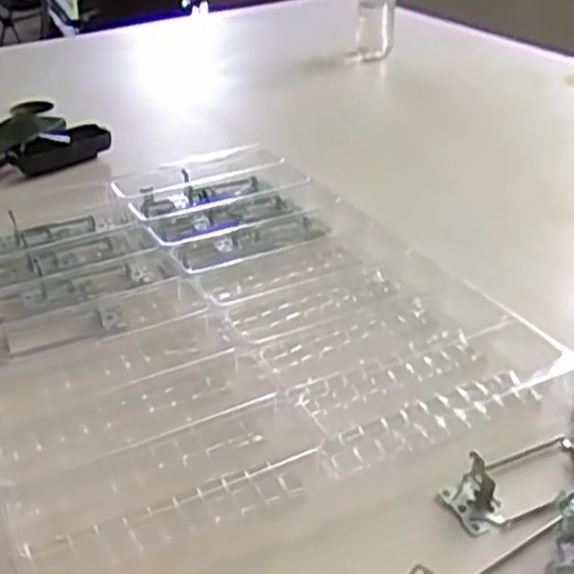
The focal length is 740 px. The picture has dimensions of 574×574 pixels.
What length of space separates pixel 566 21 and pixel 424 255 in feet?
2.411

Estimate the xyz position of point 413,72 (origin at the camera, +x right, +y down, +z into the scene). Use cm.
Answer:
(17.6, -29.9, 108.4)

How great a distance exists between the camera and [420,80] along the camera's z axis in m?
1.089

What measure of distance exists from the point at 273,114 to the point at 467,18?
302 mm

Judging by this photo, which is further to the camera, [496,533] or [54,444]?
[54,444]

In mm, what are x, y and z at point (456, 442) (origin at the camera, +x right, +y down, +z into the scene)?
(98, 90, 426)

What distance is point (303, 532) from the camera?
380mm

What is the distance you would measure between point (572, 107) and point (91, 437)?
2.437 feet

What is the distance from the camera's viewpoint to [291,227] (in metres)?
0.648

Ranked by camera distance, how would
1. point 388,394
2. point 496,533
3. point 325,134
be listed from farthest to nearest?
point 325,134
point 388,394
point 496,533

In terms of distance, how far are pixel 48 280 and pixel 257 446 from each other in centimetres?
23.8

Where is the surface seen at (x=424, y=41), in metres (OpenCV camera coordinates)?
(0.188, -0.334, 1.063)

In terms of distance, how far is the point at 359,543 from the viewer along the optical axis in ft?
1.225

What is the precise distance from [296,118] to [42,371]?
0.632 m

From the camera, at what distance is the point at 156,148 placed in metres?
0.879

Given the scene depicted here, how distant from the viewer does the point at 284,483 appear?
0.403m

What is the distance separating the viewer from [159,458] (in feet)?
1.350

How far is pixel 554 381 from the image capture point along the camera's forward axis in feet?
1.490

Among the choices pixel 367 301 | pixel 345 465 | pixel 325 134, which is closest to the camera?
pixel 345 465

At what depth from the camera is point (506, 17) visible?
108.0cm

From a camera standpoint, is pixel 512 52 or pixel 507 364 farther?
pixel 512 52

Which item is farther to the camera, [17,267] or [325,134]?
[325,134]

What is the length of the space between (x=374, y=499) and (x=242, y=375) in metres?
0.127
